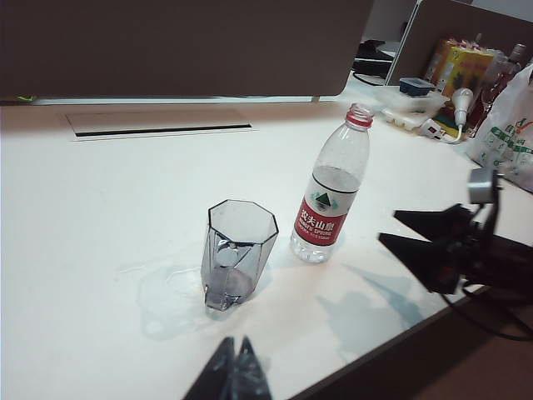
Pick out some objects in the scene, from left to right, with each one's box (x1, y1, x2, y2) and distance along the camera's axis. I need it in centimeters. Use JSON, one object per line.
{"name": "clear drinking glass", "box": [202, 200, 279, 311], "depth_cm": 45.0}
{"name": "clear plastic water bottle", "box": [291, 103, 372, 262], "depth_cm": 46.1}
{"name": "clear plastic container", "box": [374, 86, 449, 112], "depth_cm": 113.2}
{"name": "small blue container", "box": [400, 78, 435, 97], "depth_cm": 111.2}
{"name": "yellow box", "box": [436, 46, 493, 97], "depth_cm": 122.0}
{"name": "white plastic bag", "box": [467, 65, 533, 192], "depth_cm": 96.2}
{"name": "clear plastic water bottle", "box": [469, 43, 526, 138], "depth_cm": 123.9}

